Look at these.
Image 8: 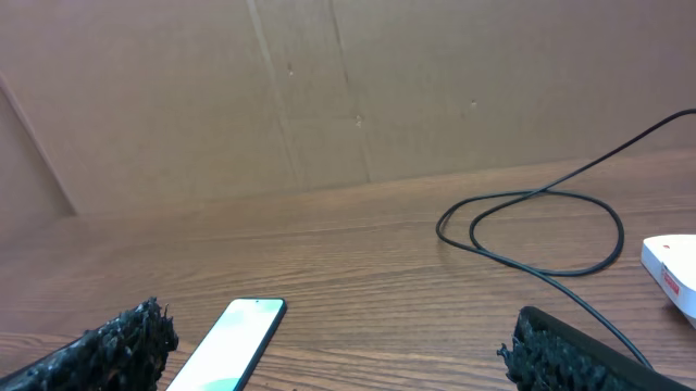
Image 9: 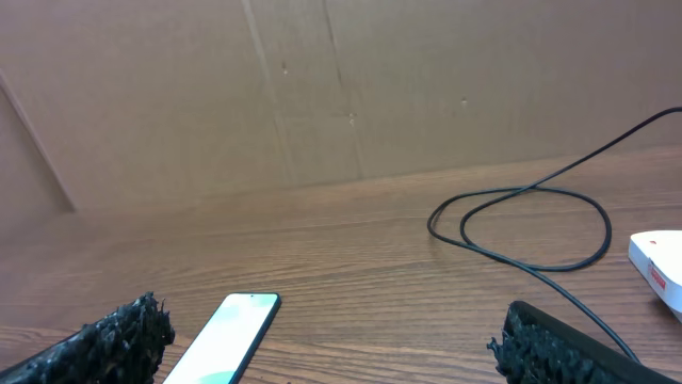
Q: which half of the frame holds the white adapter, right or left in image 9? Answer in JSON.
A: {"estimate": "right"}
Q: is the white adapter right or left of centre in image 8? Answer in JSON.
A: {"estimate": "right"}
